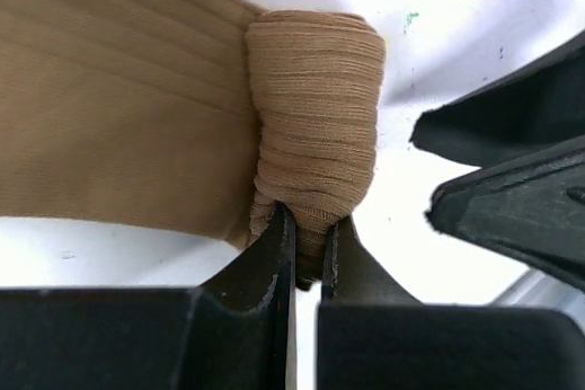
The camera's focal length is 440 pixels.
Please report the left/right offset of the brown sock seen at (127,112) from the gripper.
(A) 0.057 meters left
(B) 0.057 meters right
(A)
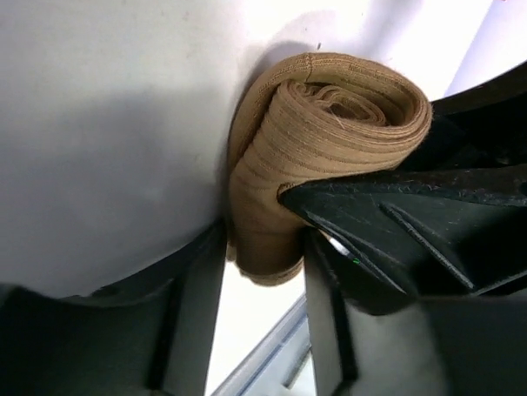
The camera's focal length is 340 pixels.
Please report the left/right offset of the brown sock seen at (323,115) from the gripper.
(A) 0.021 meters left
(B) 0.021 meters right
(B)
